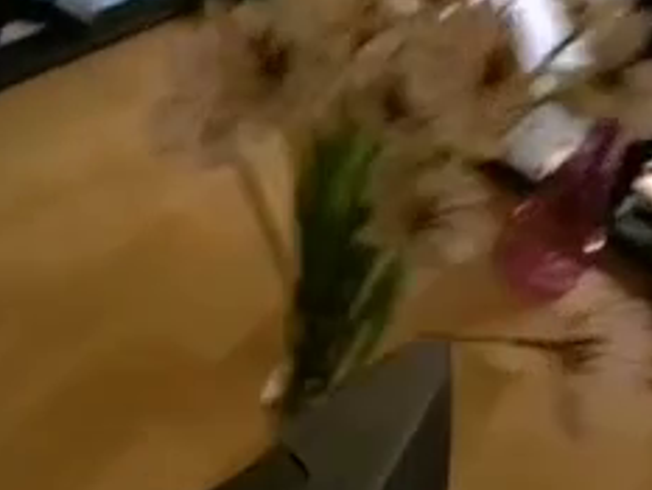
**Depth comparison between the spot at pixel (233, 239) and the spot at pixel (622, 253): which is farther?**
spot at pixel (622, 253)

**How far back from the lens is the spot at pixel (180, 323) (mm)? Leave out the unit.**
534

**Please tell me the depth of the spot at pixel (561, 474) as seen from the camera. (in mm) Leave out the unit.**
525

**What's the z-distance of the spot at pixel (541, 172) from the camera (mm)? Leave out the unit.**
722

